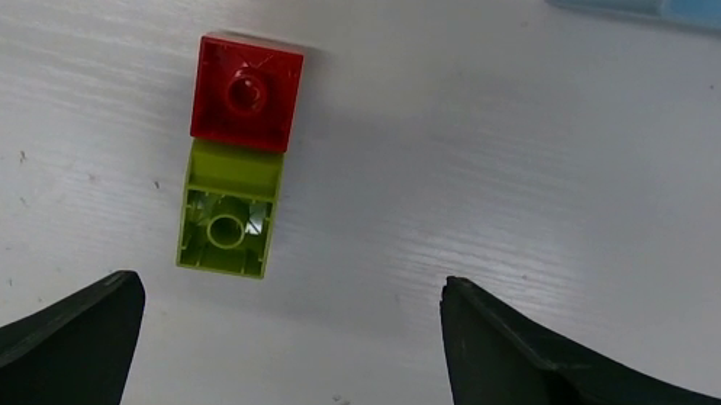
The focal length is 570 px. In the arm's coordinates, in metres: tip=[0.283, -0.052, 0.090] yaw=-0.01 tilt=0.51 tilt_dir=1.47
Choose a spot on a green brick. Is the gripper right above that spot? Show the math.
Green brick: at (231, 182)
Where the gripper would land: (283, 189)
Gap right in the image: about -0.017 m
Gap up in the image: about 0.013 m
Image right, in the arm's axes = (cos(yaw), sin(yaw)) = (cos(-0.01), sin(-0.01)) = (1.000, -0.010)
Image up, in the arm's axes = (-sin(yaw), cos(yaw)) = (0.010, 1.000)
Move = gap right * image right + gap up * image up = -0.017 * (1.000, -0.010) + 0.013 * (0.010, 1.000) = (-0.017, 0.013) m
Target = tip + move = (0.283, -0.052) + (-0.017, 0.013) = (0.266, -0.039) m
Length of the move = sqrt((-0.017)^2 + 0.013^2) = 0.021 m
Lined up (within 0.02 m)? 0.021 >= 0.02, so no
